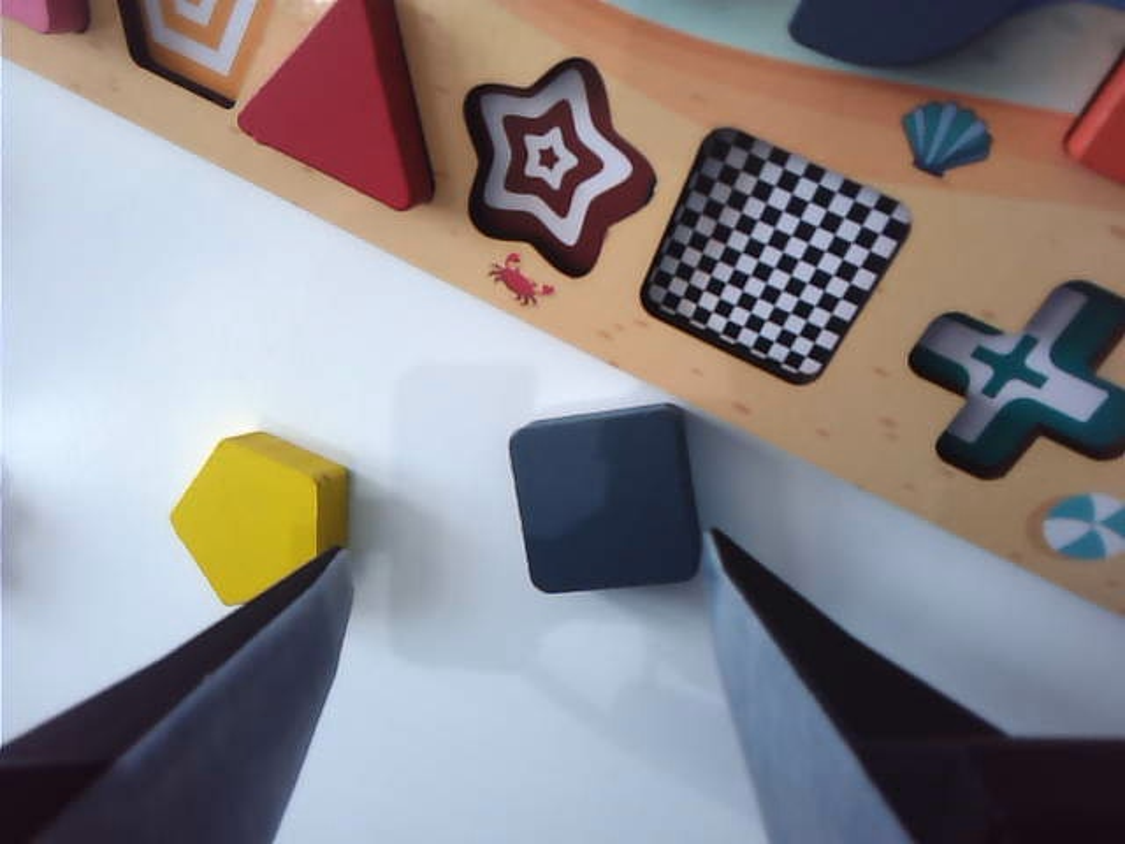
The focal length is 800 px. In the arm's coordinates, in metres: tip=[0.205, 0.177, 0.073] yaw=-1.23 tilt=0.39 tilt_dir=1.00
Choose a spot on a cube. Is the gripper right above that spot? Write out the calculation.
Cube: at (609, 498)
Spot straight below the gripper: (543, 543)
Offset right in the picture ≈ 0.012 m
Offset up in the picture ≈ 0.011 m
Picture right, in the arm's axes = (cos(yaw), sin(yaw)) = (cos(-1.23), sin(-1.23)) = (0.334, -0.942)
Picture up, in the arm's axes = (-sin(yaw), cos(yaw)) = (0.942, 0.334)
Move = offset right * picture right + offset up * picture up = 0.012 * (0.334, -0.942) + 0.011 * (0.942, 0.334) = (0.014, -0.008) m
Target = tip + move = (0.205, 0.177) + (0.014, -0.008) = (0.219, 0.169) m
Distance to move = sqrt(0.014^2 + (-0.008)^2) = 0.016 m
Lined up (within 0.02 m)? 0.016 < 0.02, so yes
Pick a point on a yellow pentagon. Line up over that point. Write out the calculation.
Yellow pentagon: at (261, 516)
Spot straight below the gripper: (543, 543)
Offset right in the picture ≈ -0.059 m
Offset up in the picture ≈ -0.002 m
Picture right, in the arm's axes = (cos(yaw), sin(yaw)) = (cos(-1.23), sin(-1.23)) = (0.334, -0.942)
Picture up, in the arm's axes = (-sin(yaw), cos(yaw)) = (0.942, 0.334)
Move = offset right * picture right + offset up * picture up = -0.059 * (0.334, -0.942) + (-0.002) * (0.942, 0.334) = (-0.022, 0.055) m
Target = tip + move = (0.205, 0.177) + (-0.022, 0.055) = (0.183, 0.232) m
Distance to move = sqrt((-0.022)^2 + 0.055^2) = 0.059 m
Lined up before the move (within 0.02 m)? 0.059 >= 0.02, so no
